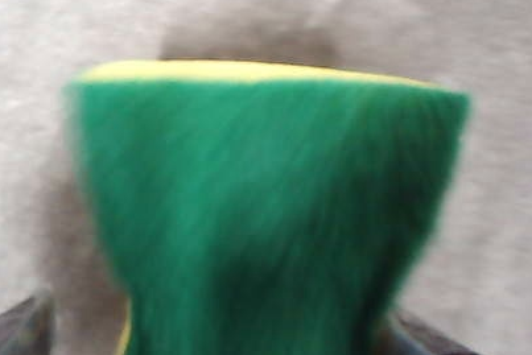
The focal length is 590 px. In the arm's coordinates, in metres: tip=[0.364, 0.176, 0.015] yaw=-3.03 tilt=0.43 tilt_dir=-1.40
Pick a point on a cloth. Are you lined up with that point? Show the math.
Cloth: at (264, 273)
Going straight down, the gripper lands at: (207, 305)
Offset right in the image: about 0.010 m
Offset up in the image: about 0.010 m
Image right, in the arm's axes = (cos(yaw), sin(yaw)) = (cos(-3.03), sin(-3.03)) = (-0.994, -0.111)
Image up, in the arm's axes = (-sin(yaw), cos(yaw)) = (0.111, -0.994)
Move = offset right * image right + offset up * image up = 0.010 * (-0.994, -0.111) + 0.010 * (0.111, -0.994) = (-0.009, -0.011) m
New position = tip + move = (0.364, 0.176) + (-0.009, -0.011) = (0.355, 0.165) m
Distance to move = sqrt((-0.009)^2 + (-0.011)^2) = 0.014 m
Lined up (within 0.02 m)? 0.014 < 0.02, so yes
